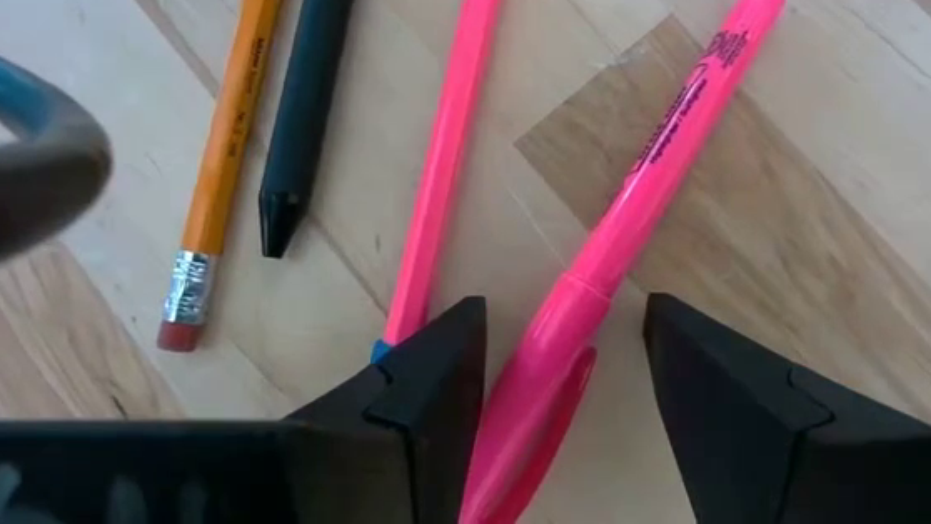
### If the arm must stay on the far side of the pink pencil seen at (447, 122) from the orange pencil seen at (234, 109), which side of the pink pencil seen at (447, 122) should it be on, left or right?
Right

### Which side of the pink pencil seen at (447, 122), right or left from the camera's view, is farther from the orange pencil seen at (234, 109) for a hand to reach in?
Right

